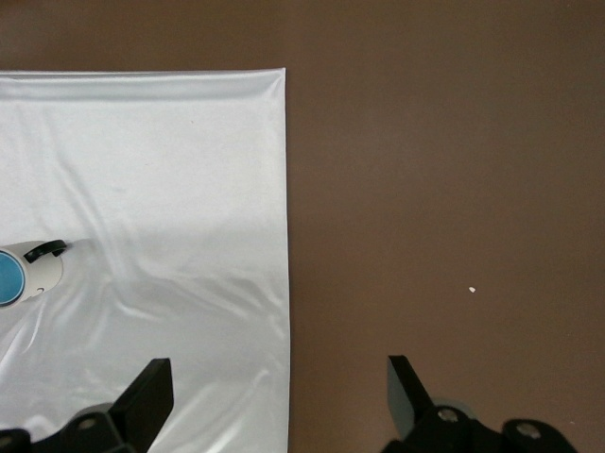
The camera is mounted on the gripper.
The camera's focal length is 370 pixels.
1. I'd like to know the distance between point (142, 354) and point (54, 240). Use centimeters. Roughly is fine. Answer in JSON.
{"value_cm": 24}
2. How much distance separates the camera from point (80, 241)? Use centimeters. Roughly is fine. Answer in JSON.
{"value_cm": 60}
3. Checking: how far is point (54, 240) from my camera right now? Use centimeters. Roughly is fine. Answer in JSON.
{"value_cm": 60}
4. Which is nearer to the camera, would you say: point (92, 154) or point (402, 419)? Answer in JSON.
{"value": "point (402, 419)"}
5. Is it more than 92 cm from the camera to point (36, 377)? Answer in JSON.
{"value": false}
